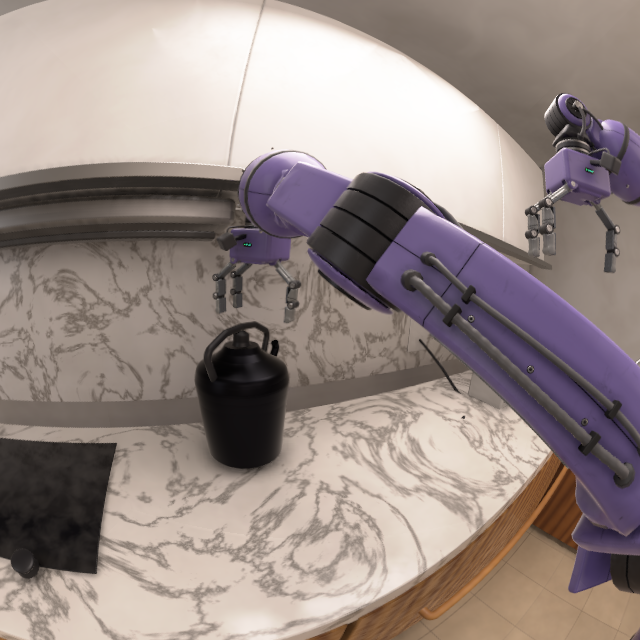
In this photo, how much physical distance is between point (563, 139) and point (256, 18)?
2.627 ft

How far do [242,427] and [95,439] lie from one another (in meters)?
0.464

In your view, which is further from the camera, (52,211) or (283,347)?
(283,347)

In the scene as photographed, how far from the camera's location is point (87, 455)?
1.511 ft

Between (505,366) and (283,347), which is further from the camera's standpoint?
(283,347)

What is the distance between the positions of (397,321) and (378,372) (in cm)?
24.9

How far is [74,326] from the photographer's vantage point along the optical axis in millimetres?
649

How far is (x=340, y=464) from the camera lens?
61.7 centimetres

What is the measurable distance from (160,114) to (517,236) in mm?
1535

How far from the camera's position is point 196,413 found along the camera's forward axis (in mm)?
1042

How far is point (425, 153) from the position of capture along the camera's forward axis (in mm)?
763

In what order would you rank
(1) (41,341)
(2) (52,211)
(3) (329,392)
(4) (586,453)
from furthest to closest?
(3) (329,392) → (1) (41,341) → (2) (52,211) → (4) (586,453)

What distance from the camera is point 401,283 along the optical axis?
0.159 metres

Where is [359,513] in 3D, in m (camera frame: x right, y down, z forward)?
(0.078, 0.383, 0.457)

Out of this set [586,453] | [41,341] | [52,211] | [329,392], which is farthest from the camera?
[329,392]

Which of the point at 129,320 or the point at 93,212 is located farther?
the point at 129,320

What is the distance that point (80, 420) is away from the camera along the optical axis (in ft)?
2.622

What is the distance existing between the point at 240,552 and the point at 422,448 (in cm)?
53.9

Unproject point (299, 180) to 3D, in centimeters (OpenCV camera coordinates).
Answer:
(-2.0, -13.3, 24.4)

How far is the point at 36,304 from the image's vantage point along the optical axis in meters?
0.566

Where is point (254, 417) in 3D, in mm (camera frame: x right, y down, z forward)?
(-132, 196, 528)

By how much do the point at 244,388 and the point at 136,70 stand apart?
0.773 m

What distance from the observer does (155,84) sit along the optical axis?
390 mm
